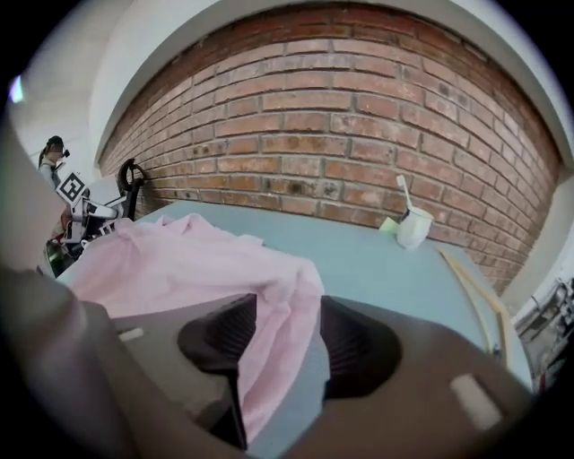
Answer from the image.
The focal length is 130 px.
depth of the spot at pixel (301,203)	398 millimetres
depth at the spot at pixel (368,266)	231 millimetres
straight-line distance the spot at pixel (354,144) to the spot at pixel (301,203)	213 millimetres
lens-to-spot at pixel (354,144) distance	283 millimetres
the spot at pixel (351,110) depth	246 millimetres
camera-to-spot at pixel (334,290) distance	188 millimetres
line length the spot at pixel (334,290) to the spot at pixel (351,110)	390 millimetres
camera depth of the spot at pixel (402,229)	273 millimetres
